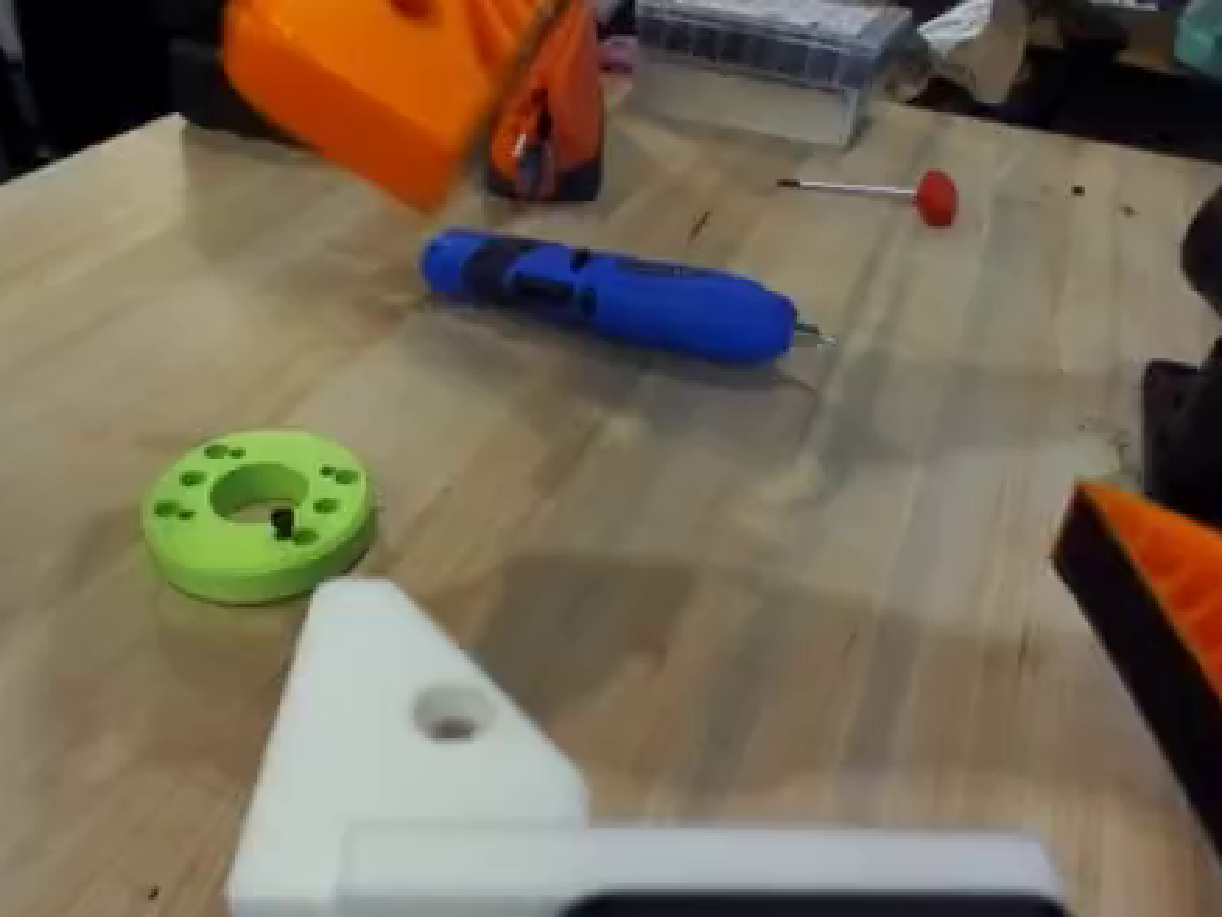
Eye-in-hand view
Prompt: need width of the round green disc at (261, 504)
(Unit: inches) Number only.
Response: 3.3

